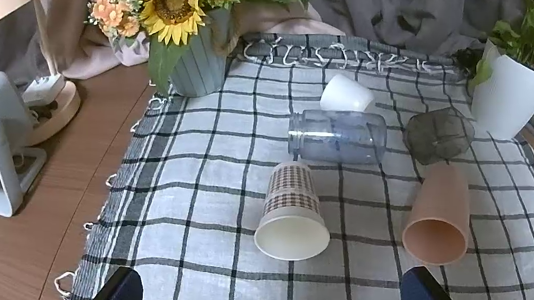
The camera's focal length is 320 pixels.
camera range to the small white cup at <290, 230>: 0.301 meters.
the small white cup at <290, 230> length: 0.097 meters.
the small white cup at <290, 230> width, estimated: 0.062 meters.
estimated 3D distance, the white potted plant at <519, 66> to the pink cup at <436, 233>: 0.298 meters.
